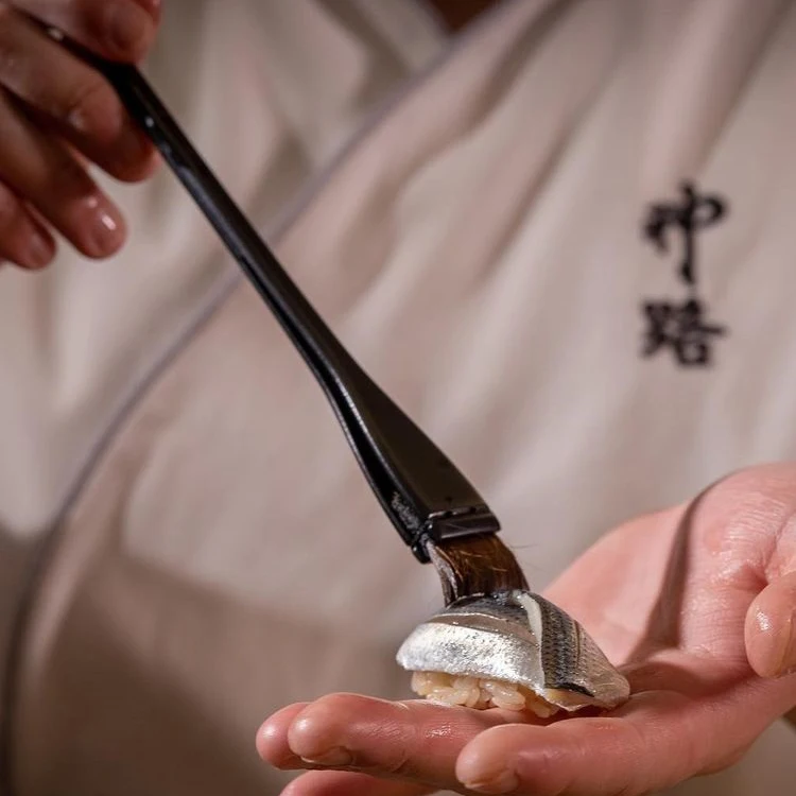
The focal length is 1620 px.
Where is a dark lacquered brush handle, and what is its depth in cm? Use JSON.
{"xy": [338, 373], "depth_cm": 40.0}
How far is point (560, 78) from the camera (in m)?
0.587
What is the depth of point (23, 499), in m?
0.556
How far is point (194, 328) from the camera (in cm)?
57.0
